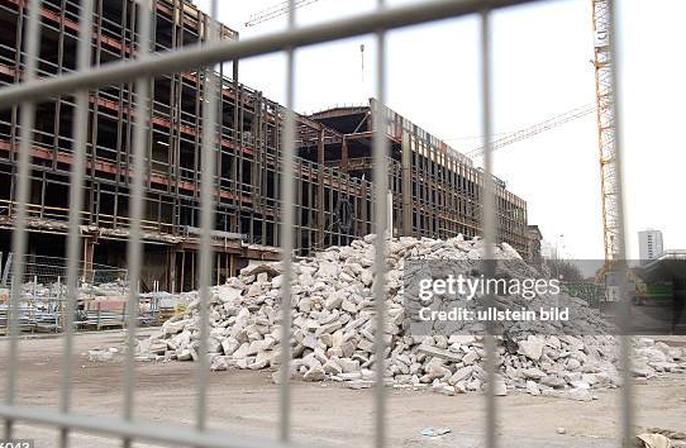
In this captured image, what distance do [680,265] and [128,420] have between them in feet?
8.01

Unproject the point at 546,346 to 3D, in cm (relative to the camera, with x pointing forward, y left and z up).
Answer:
(1057, -355, -213)

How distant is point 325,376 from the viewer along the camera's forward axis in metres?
9.65

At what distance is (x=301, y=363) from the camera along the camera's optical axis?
10105 millimetres

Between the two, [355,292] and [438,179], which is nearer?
[438,179]

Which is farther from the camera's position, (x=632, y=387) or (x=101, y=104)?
(x=101, y=104)

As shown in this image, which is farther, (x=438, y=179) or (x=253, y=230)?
(x=253, y=230)

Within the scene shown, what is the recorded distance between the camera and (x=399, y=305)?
11273 mm

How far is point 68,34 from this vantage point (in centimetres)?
2351

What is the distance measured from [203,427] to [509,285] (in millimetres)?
9806

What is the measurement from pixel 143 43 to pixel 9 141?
969 inches

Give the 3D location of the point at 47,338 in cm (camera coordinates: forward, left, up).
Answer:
(1583, 784, -304)

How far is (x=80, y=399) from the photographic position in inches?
305

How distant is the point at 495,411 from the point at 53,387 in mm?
8881

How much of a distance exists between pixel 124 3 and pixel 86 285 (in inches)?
403

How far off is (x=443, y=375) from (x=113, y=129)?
865 inches

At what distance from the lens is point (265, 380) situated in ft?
31.5

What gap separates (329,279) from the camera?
528 inches

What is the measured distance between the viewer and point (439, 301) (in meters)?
11.3

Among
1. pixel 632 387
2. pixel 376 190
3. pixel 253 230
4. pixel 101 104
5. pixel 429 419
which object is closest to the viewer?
pixel 632 387

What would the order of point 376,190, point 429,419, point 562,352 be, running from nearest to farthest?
point 376,190
point 429,419
point 562,352

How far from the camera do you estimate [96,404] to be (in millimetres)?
7442

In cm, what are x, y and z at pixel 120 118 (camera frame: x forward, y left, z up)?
(2491, 932, 443)
